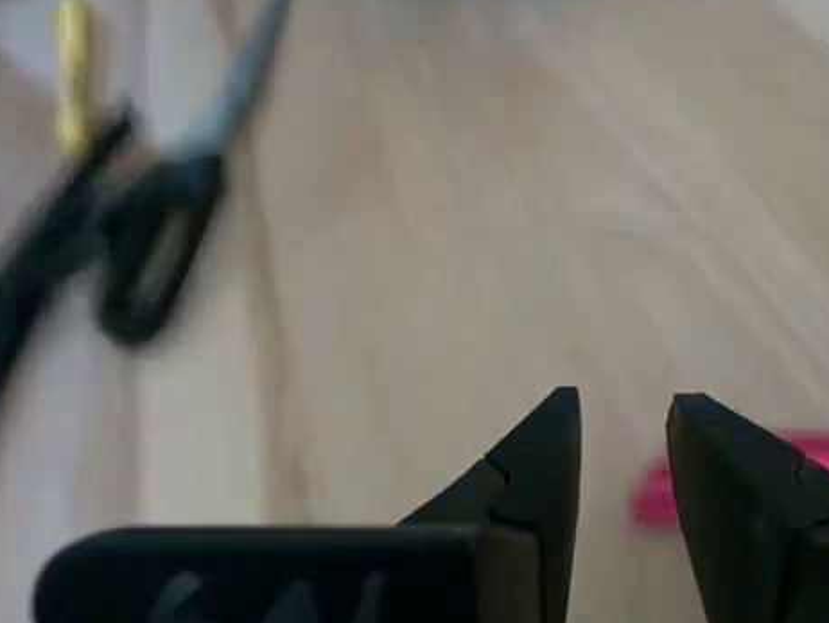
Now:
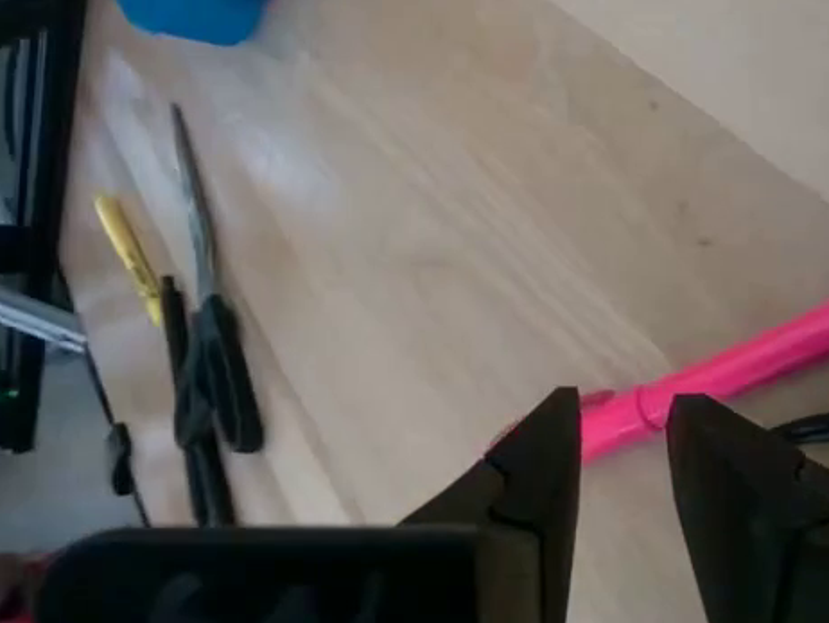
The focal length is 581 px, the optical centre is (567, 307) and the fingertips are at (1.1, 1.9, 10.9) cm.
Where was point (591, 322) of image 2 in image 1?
out of view
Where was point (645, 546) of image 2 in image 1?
out of view
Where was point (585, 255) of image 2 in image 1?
out of view
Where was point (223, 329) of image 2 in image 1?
[204, 185]
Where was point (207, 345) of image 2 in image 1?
[159, 194]
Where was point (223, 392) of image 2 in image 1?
[138, 249]
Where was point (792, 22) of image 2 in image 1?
out of view
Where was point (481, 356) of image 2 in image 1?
[665, 351]
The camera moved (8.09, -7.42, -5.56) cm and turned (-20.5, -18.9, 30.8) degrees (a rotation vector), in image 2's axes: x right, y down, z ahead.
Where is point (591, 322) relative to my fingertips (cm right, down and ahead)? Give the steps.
Same point in image 1: out of view, so can't triangulate
Estimated depth ≈ 14.9 cm
Right of the camera = (x − centre x) × depth / focal length = (591 − 567) × 14.9 / 581 = 0.6 cm
Down from the camera = (y − centre y) × depth / focal length = (322 − 307) × 14.9 / 581 = 0.4 cm
From the fingertips = (right, down, depth) − fingertips = (0.6, 0.4, 14.9) − (1.1, 1.9, 10.9) = (-0.5, -1.5, 4.0) cm
Is that point where the fingertips would close? no
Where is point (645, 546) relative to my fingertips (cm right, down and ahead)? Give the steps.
Same point in image 1: out of view, so can't triangulate
Estimated depth ≈ 14.2 cm
Right of the camera = (x − centre x) × depth / focal length = (645 − 567) × 14.2 / 581 = 1.9 cm
Down from the camera = (y − centre y) × depth / focal length = (546 − 307) × 14.2 / 581 = 5.8 cm
From the fingertips = (right, down, depth) − fingertips = (1.9, 5.8, 14.2) − (1.1, 1.9, 10.9) = (0.8, 3.9, 3.3) cm
Is that point where the fingertips would close? no
